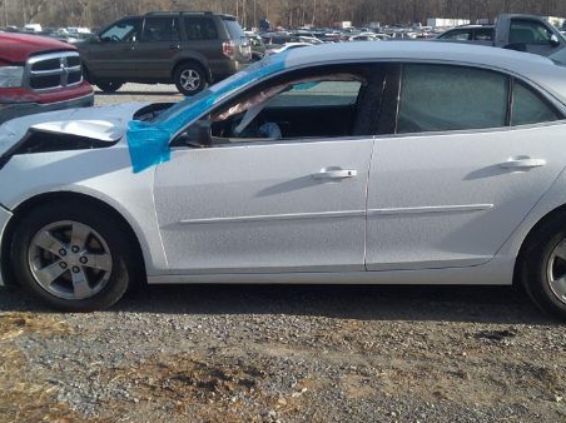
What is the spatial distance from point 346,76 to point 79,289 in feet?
6.64

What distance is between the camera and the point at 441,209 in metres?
4.17

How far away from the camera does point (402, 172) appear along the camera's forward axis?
4171mm

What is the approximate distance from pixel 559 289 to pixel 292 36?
43.5 meters

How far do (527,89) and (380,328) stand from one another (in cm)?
163

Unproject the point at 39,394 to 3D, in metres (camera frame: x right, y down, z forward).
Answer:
(-1.13, 0.86, 3.57)

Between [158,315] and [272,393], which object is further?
[158,315]

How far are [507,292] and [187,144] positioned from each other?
88.2 inches

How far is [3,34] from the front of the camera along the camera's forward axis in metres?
10.3

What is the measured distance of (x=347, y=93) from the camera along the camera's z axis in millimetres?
4800

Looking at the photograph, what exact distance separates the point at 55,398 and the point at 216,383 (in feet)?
2.41

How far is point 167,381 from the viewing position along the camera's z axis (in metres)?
3.67

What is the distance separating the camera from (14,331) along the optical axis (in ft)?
14.1

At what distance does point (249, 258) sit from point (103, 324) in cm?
92

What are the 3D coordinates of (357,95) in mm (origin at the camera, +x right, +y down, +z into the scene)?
(452, -698, 4514)

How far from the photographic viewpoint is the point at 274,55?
4906 millimetres

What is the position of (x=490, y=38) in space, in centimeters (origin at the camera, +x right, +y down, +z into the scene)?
(522, -437, 1864)

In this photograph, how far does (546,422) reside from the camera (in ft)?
10.6

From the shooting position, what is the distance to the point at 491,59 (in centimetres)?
440

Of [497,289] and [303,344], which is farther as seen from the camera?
[497,289]
